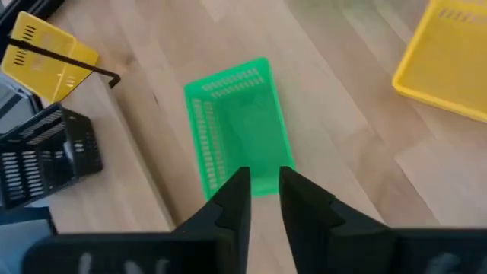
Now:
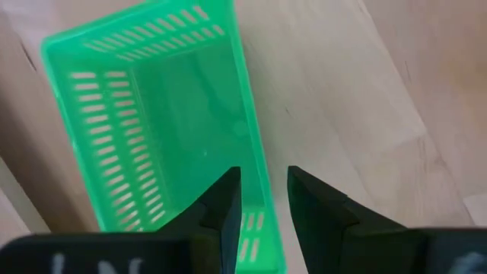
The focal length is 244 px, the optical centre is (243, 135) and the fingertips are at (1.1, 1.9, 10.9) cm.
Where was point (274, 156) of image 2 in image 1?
[294, 143]
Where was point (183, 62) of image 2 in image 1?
[242, 97]
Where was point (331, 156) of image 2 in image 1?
[322, 139]
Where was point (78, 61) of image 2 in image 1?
[196, 94]
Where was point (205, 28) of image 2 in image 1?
[255, 78]
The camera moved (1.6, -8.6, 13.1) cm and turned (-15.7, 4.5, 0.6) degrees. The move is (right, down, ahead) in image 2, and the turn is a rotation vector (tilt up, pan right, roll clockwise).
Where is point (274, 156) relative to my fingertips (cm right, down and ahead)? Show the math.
In image 1: (294, 143)
Lens distortion: small
Corrected for the turn = (294, 143) rotated by (15.7, -4.5, -0.6) degrees = (275, 75)
Disparity in y = 75 - 156 = -81 px
Pixels from centre = 75 - 135 = -60 px
Depth = (focal length * move down - pixels from centre * move ahead) / disparity = (244 * (-8.6) - (-60) * 13.1) / (-81) = (-2098.4 - (-786)) / (-81) = -1312.4 / (-81) = 16.2 cm
Right of the camera = (x - centre x) * depth / focal length = (274 - 243) * 16.2 / 244 = 2.1 cm
Down from the camera = (y - centre y) * depth / focal length = (156 - 135) * 16.2 / 244 = 1.4 cm
Offset = (right, down, depth) - fingertips = (2.1, 1.4, 16.2) - (1.1, 1.9, 10.9) = (1.0, -0.5, 5.3) cm
Between the fingers? no
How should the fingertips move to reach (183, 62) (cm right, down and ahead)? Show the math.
In image 1: (242, 97)
Lens distortion: small
Corrected for the turn = (242, 97) rotated by (15.7, -4.5, -0.6) degrees = (221, 23)
Disparity in y = 23 - 62 = -39 px
Pixels from centre = 23 - 135 = -112 px
Depth = (focal length * move down - pixels from centre * move ahead) / disparity = (244 * (-8.6) - (-112) * 13.1) / (-39) = (-2098.4 - (-1467.2)) / (-39) = -631.2 / (-39) = 16.2 cm
Right of the camera = (x - centre x) * depth / focal length = (183 - 243) * 16.2 / 244 = -4.0 cm
Down from the camera = (y - centre y) * depth / focal length = (62 - 135) * 16.2 / 244 = -4.8 cm
Offset = (right, down, depth) - fingertips = (-4.0, -4.8, 16.2) - (1.1, 1.9, 10.9) = (-5.1, -6.7, 5.3) cm
Between the fingers? no
